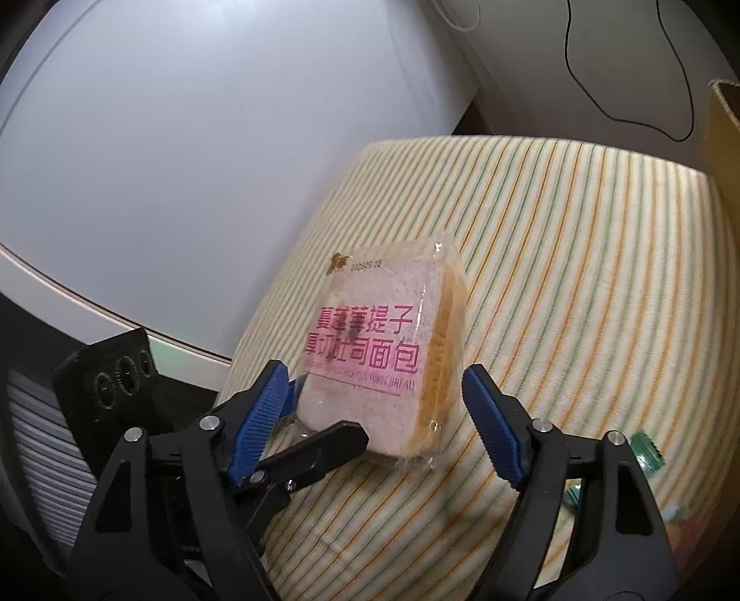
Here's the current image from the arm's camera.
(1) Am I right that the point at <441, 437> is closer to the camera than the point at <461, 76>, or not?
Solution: Yes
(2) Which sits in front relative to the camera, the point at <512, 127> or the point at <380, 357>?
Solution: That's the point at <380, 357>.
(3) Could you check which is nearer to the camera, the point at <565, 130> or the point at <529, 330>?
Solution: Pretty sure it's the point at <529, 330>.
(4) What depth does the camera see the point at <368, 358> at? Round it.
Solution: It's roughly 0.12 m from the lens.
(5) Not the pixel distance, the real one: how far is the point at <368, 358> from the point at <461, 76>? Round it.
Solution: ~0.50 m
